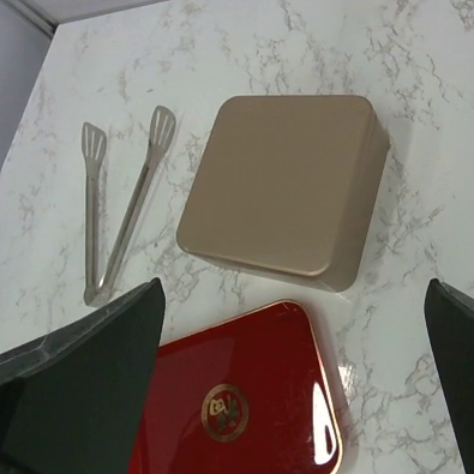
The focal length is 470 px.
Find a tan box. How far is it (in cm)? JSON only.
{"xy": [280, 205], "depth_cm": 44.4}
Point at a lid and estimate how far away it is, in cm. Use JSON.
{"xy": [240, 425], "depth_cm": 46.0}
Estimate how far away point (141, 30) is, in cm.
75.2
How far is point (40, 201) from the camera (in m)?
0.712
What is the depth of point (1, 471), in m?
0.069
